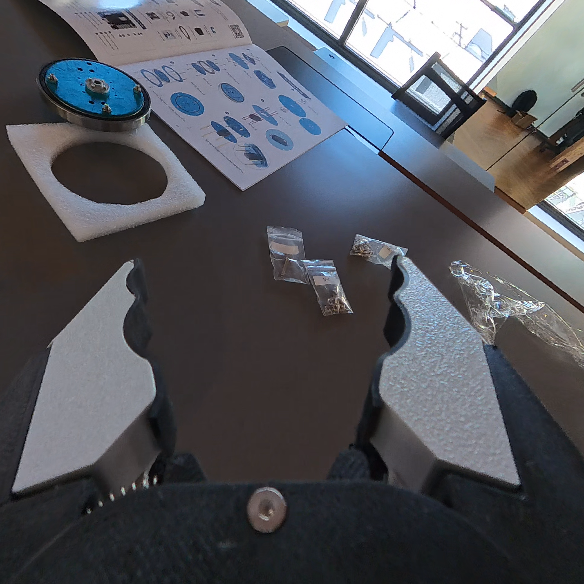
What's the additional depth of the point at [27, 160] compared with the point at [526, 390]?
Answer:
0.159 m.
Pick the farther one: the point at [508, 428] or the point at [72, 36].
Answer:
The point at [72, 36].
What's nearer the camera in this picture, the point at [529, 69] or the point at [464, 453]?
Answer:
The point at [464, 453].
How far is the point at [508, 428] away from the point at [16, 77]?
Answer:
0.435 m.
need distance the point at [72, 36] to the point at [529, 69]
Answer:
3.401 m.
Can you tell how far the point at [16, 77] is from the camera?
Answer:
0.284 m.
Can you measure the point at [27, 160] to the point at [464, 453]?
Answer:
0.322 m.
